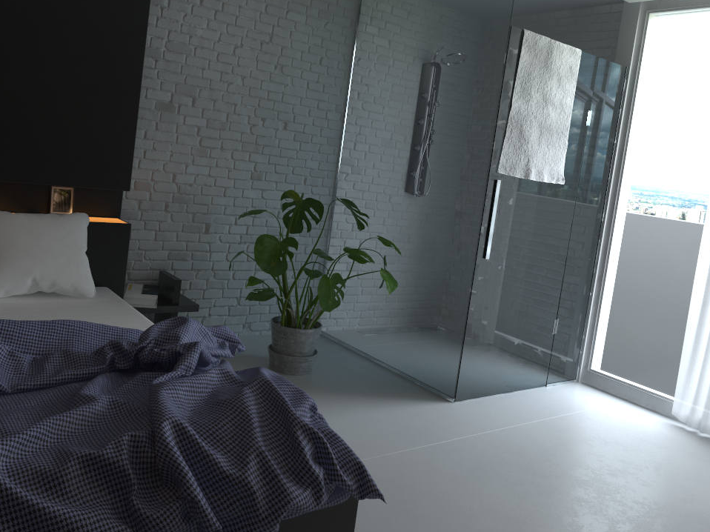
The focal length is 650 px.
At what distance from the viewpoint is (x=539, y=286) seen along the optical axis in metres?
4.03

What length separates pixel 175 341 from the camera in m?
2.12

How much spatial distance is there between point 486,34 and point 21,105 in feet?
8.10

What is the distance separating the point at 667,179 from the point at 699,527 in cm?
213

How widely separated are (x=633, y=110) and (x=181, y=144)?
2865 mm

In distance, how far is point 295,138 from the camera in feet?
14.4

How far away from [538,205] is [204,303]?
2.17m

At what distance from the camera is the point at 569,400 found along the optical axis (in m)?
4.07

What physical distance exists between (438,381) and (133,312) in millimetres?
1764

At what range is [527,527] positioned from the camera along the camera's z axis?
2540 mm

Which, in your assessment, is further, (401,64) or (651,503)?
(401,64)

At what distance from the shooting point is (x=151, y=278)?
3.99m

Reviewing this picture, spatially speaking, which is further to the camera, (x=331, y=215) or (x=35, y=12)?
(x=331, y=215)

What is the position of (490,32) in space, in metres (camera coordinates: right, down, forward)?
(0.75, -1.29, 3.53)

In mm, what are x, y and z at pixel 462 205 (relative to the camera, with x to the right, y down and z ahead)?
(609, -344, 3705)

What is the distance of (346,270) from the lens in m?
4.56

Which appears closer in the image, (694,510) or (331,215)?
(694,510)

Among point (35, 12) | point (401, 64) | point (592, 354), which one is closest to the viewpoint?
point (35, 12)

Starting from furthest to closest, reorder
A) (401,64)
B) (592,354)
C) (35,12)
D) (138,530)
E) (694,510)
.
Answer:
(592,354)
(401,64)
(35,12)
(694,510)
(138,530)

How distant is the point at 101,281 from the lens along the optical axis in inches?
138

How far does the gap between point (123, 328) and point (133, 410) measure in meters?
0.70

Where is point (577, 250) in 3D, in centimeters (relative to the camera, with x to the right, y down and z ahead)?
(143, -10, 420)

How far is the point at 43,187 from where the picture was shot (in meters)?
3.44
